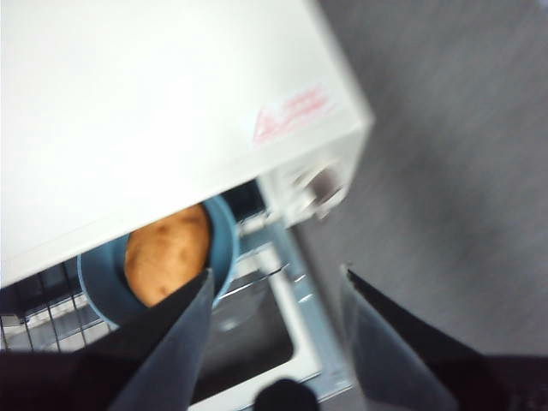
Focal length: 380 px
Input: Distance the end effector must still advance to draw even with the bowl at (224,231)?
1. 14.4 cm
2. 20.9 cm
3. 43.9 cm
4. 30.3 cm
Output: 1.
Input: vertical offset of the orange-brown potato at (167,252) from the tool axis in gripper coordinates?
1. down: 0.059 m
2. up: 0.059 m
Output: 1.
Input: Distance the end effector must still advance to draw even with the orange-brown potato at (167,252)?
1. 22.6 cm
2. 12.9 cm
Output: 2.
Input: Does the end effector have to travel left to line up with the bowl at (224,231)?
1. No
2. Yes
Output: 2.
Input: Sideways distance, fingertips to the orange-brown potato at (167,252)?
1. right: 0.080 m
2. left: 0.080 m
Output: 2.
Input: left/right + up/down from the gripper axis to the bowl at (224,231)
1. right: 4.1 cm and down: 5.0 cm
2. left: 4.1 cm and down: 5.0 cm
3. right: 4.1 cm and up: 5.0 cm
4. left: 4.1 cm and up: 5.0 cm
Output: 2.
